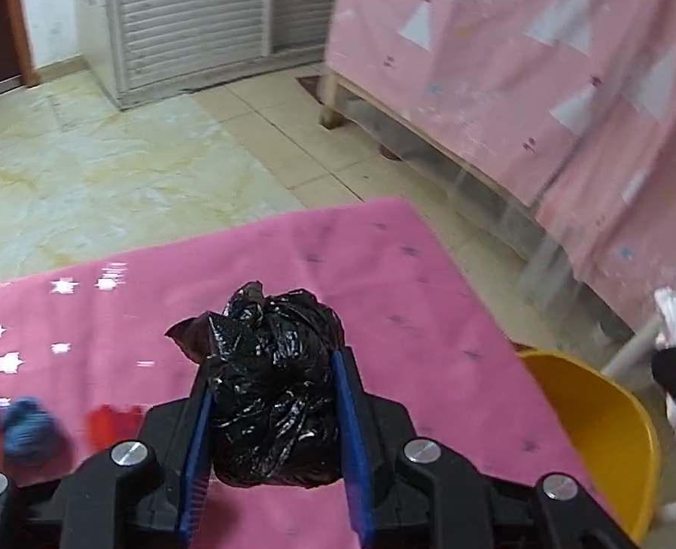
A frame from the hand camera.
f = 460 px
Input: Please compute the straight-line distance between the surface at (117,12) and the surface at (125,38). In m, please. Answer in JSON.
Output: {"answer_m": 0.12}
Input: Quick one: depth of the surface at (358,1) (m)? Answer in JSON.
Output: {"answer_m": 1.38}
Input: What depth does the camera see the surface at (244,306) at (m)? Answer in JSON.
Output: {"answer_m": 0.12}
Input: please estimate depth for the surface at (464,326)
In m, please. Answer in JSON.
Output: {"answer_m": 0.31}
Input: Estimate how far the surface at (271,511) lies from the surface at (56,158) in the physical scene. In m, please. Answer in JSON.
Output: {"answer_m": 1.74}
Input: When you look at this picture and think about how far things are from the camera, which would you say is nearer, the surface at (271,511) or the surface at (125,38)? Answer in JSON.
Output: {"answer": "surface at (271,511)"}
